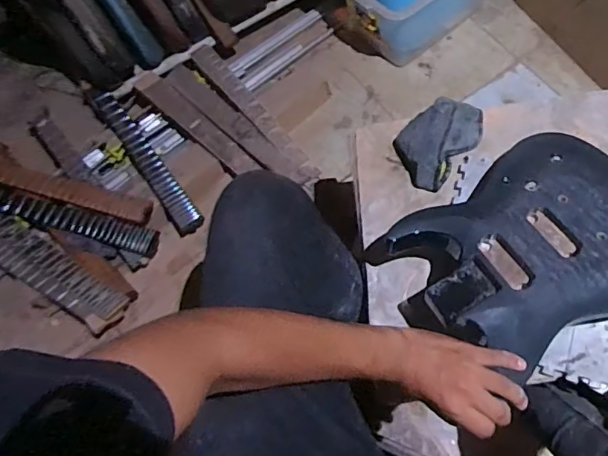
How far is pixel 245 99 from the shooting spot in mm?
1277

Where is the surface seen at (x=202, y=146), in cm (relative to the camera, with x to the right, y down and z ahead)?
(-23.8, -20.5, 125.4)

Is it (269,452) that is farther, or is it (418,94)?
(418,94)

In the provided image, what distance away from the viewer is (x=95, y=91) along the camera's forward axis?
142.4 centimetres

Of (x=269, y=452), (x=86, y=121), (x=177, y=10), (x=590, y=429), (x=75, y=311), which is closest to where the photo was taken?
(x=269, y=452)

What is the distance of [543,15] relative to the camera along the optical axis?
126.2cm

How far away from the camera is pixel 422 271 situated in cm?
74.2

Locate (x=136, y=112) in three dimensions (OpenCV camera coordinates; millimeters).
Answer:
(-435, -316, 1401)

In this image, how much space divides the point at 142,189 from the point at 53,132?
0.848 feet

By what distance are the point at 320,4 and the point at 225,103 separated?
0.445 m

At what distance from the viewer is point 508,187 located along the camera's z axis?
0.683 metres

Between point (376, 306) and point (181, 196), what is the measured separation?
2.210 feet

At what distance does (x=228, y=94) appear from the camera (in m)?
1.301

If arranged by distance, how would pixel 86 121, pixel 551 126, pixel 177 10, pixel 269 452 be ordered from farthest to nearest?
pixel 86 121 > pixel 177 10 > pixel 551 126 > pixel 269 452

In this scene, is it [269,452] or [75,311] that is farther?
[75,311]

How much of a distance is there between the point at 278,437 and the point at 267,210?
0.236 metres

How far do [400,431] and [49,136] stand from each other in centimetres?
107.6

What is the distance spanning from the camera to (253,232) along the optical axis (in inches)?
23.59

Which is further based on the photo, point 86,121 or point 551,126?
point 86,121

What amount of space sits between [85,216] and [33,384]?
3.204 feet

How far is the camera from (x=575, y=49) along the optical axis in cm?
120.8

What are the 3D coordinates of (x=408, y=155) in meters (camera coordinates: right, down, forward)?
(0.171, -0.119, 0.781)

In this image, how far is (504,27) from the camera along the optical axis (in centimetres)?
135.4
